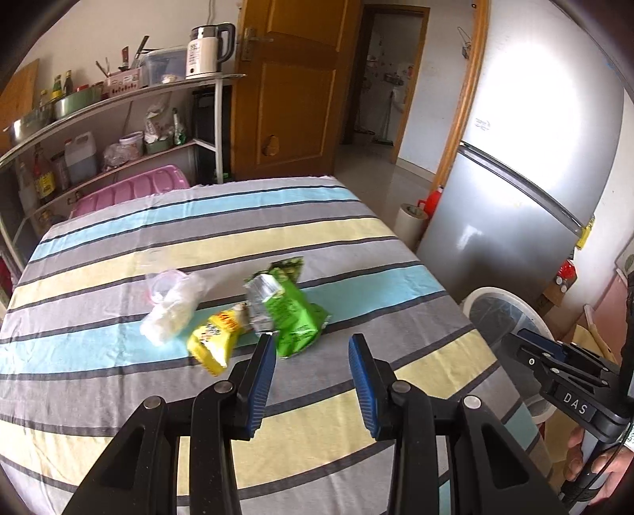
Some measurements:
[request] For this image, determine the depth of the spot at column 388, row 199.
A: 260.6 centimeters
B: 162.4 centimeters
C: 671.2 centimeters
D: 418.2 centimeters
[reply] B
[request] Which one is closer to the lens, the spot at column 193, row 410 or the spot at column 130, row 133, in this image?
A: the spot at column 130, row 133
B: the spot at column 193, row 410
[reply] B
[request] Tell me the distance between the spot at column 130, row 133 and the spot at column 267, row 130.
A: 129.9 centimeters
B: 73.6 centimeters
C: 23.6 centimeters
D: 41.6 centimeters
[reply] B
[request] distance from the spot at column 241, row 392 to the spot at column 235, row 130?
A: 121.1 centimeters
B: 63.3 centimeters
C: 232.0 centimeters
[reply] A
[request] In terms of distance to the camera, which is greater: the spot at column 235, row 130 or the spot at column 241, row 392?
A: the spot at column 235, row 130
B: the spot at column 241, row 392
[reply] A
